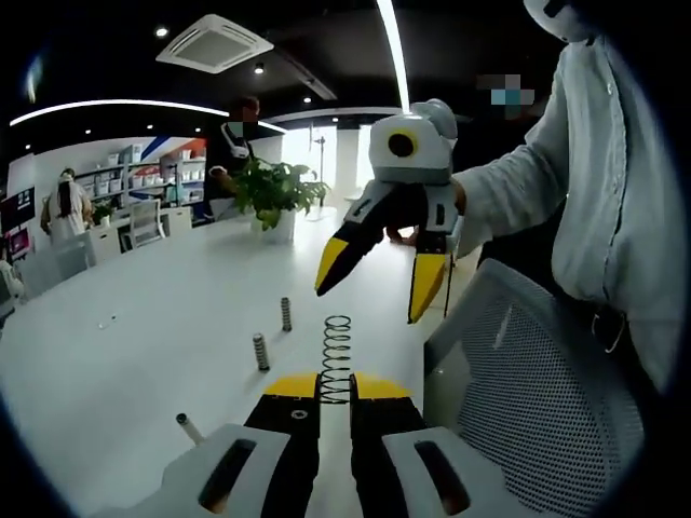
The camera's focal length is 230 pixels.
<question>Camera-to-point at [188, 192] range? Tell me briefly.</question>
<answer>That's 406.1 cm.</answer>
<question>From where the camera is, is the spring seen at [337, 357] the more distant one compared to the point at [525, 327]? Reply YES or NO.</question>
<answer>YES.</answer>
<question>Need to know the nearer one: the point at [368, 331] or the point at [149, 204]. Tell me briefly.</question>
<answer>The point at [368, 331] is nearer the lens.</answer>
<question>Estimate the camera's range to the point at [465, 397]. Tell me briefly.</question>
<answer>About 20.5 cm.</answer>
